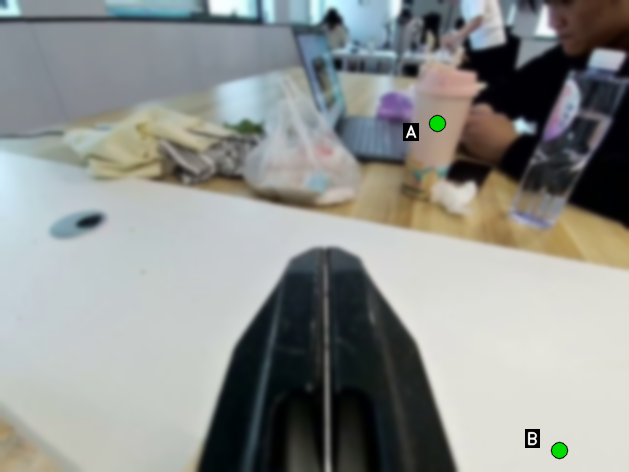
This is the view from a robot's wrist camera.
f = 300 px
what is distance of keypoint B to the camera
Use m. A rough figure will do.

about 0.19 m

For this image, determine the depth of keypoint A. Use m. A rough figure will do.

about 0.43 m

